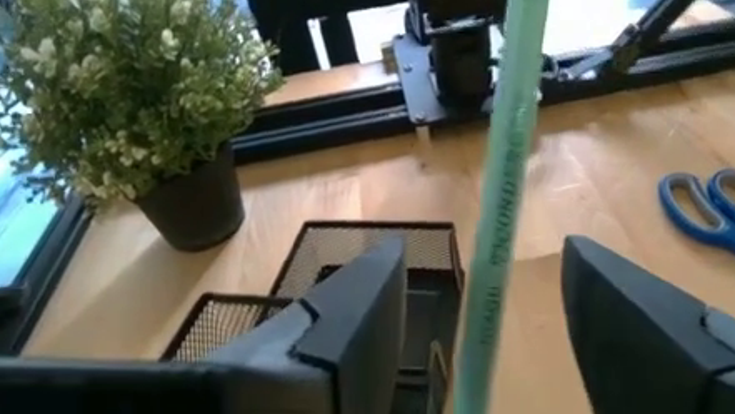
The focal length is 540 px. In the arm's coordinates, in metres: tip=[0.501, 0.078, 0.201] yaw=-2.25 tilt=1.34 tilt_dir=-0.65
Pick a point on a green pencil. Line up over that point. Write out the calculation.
Green pencil: at (512, 111)
Spot straight below the gripper: (481, 260)
Gap right in the image ≈ 0.009 m
Gap up in the image ≈ 0.003 m
Image right, in the arm's axes = (cos(yaw), sin(yaw)) = (cos(-2.25), sin(-2.25)) = (-0.628, -0.778)
Image up, in the arm's axes = (-sin(yaw), cos(yaw)) = (0.778, -0.628)
Move = gap right · image right + gap up · image up = 0.009 · (-0.628, -0.778) + 0.003 · (0.778, -0.628) = (-0.003, -0.009) m
Goal = tip + move = (0.501, 0.078) + (-0.003, -0.009) = (0.498, 0.069) m
Length of the move = √((-0.003)² + (-0.009)²) = 0.009 m
Lined up before the move (within 0.02 m)? 0.009 < 0.02, so yes
